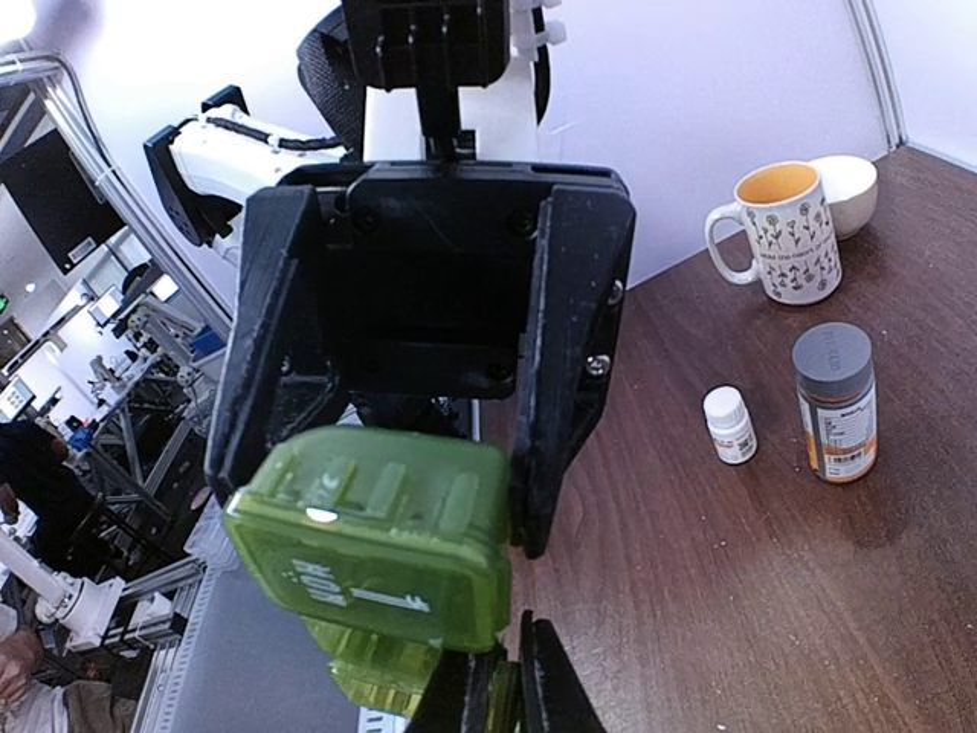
[request] If this image were displayed mirrored, would the flowered mug @ <782, 209> show up on the right or left half?
A: left
B: right
[reply] A
[request] If the robot's rightward approach in the camera view was meant to end in line with the small white bottle @ <727, 419>, which error did it make, stopped short or overshot?
A: overshot
B: stopped short
[reply] B
[request] After the wrist spins the camera 360 degrees about its viewing axis, where does the small white bottle @ <727, 419> appear, left or right?
A: left
B: right
[reply] B
